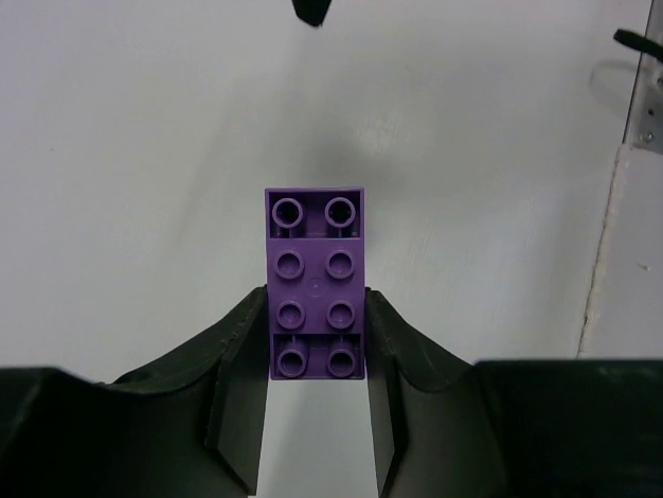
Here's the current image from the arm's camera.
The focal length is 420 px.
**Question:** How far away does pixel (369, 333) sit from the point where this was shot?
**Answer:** 12.2 centimetres

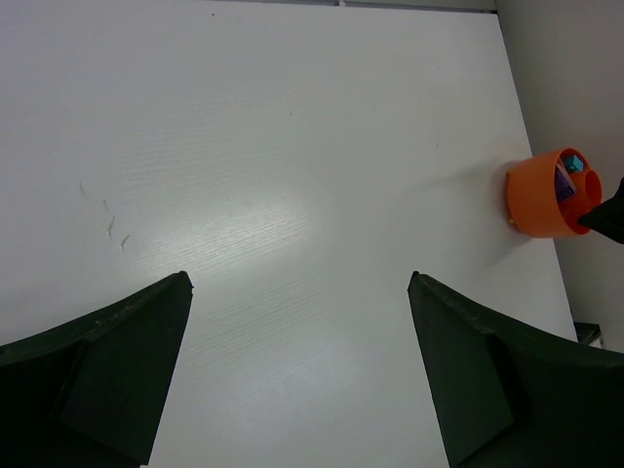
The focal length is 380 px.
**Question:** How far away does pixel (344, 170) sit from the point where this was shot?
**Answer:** 49.4 centimetres

